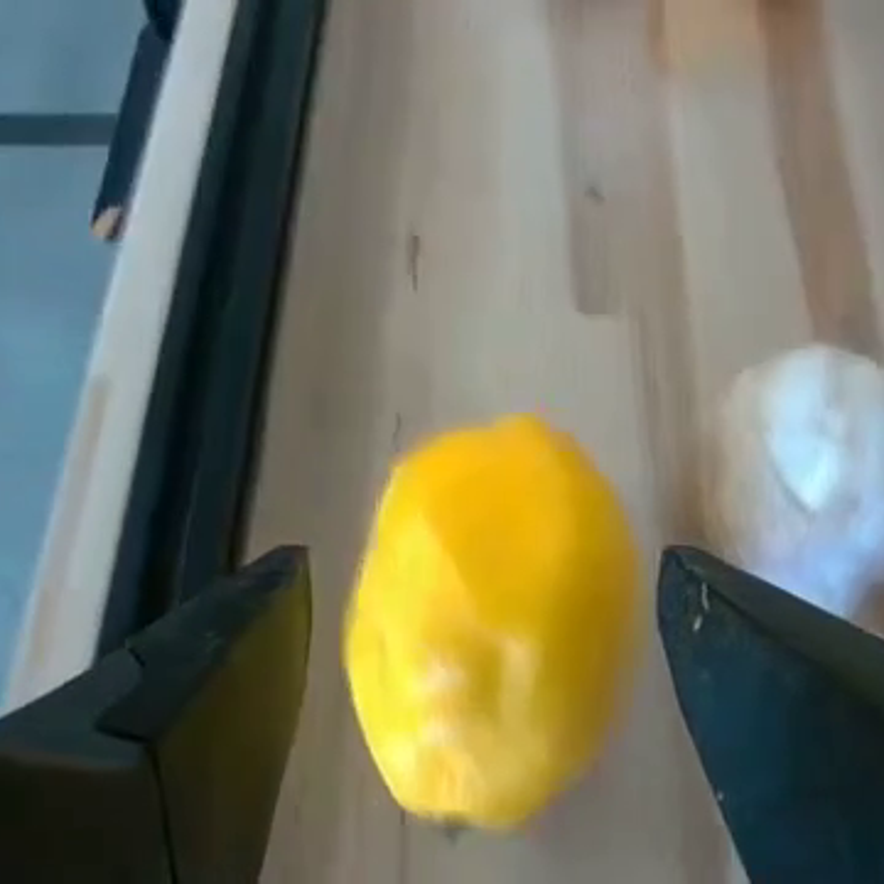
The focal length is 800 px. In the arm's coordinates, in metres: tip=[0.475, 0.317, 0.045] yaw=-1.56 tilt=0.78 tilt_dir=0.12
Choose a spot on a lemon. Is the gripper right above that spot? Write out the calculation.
Lemon: at (492, 617)
Spot straight below the gripper: (497, 597)
Offset right in the image ≈ -0.001 m
Offset up in the image ≈ -0.003 m
Image right, in the arm's axes = (cos(yaw), sin(yaw)) = (cos(-1.56), sin(-1.56)) = (0.011, -1.000)
Image up, in the arm's axes = (-sin(yaw), cos(yaw)) = (1.000, 0.011)
Move = offset right · image right + offset up · image up = -0.001 · (0.011, -1.000) + (-0.003) · (1.000, 0.011) = (-0.003, 0.001) m
New position = tip + move = (0.475, 0.317) + (-0.003, 0.001) = (0.472, 0.318) m
Distance to move = √((-0.003)² + 0.001²) = 0.003 m
Lined up (within 0.02 m)? 0.003 < 0.02, so yes
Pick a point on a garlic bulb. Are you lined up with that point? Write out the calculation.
Garlic bulb: at (836, 467)
Spot straight below the gripper: (497, 597)
Offset right in the image ≈ 0.056 m
Offset up in the image ≈ 0.023 m
Image right, in the arm's axes = (cos(yaw), sin(yaw)) = (cos(-1.56), sin(-1.56)) = (0.011, -1.000)
Image up, in the arm's axes = (-sin(yaw), cos(yaw)) = (1.000, 0.011)
Move = offset right · image right + offset up · image up = 0.056 · (0.011, -1.000) + 0.023 · (1.000, 0.011) = (0.024, -0.056) m
New position = tip + move = (0.475, 0.317) + (0.024, -0.056) = (0.499, 0.261) m
Distance to move = √(0.024² + (-0.056)²) = 0.061 m
Lined up (within 0.02 m)? 0.061 ≥ 0.02, so no
